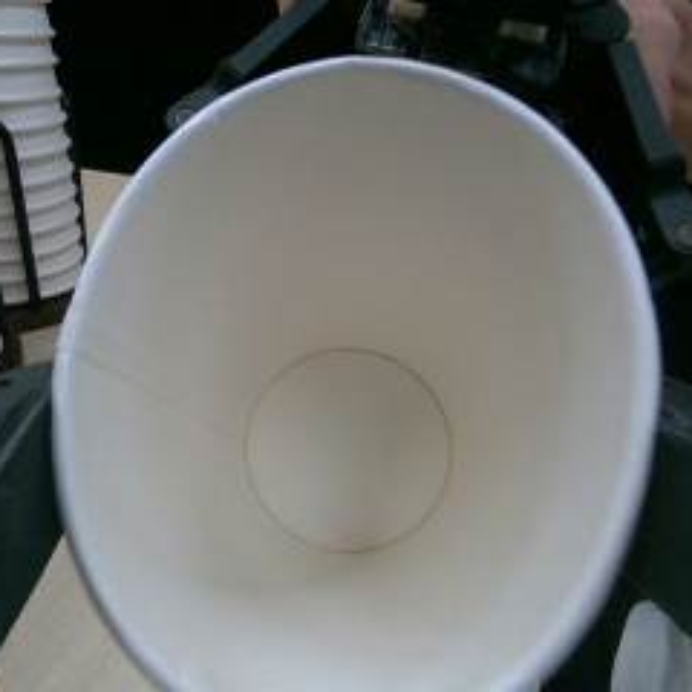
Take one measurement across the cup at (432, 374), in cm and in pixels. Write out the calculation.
Actual span ≈ 7.7 cm
Edge pixels: (53, 374), (658, 374)
Span in the image = 658 - 53 = 605 px
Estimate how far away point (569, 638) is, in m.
0.070
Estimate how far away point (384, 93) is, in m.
0.086
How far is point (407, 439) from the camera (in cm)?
13.2
